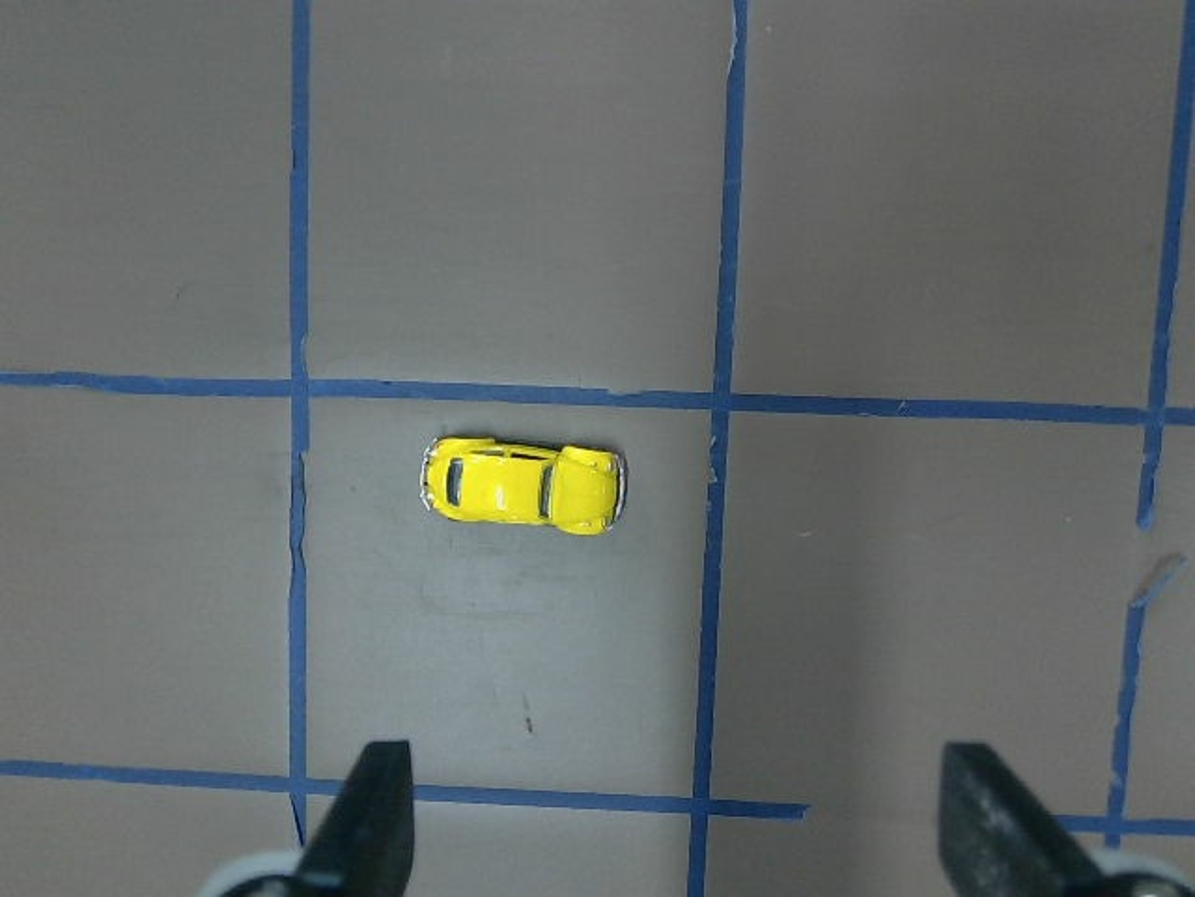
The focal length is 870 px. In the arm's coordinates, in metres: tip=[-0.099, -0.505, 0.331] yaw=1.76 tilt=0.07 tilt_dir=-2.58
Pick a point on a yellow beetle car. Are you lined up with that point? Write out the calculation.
Yellow beetle car: pixel (478, 481)
Going straight down, the gripper lands at: (645, 525)
Offset right in the image ≈ -0.088 m
Offset up in the image ≈ 0.030 m
Image right, in the arm's axes = (cos(yaw), sin(yaw)) = (cos(1.76), sin(1.76)) = (-0.188, 0.982)
Image up, in the arm's axes = (-sin(yaw), cos(yaw)) = (-0.982, -0.188)
Move = offset right × image right + offset up × image up = -0.088 × (-0.188, 0.982) + 0.030 × (-0.982, -0.188) = (-0.013, -0.092) m
New position = tip + move = (-0.099, -0.505) + (-0.013, -0.092) = (-0.112, -0.597) m
Length of the move = √((-0.013)² + (-0.092)²) = 0.093 m
Lined up (within 0.02 m)? 0.093 ≥ 0.02, so no
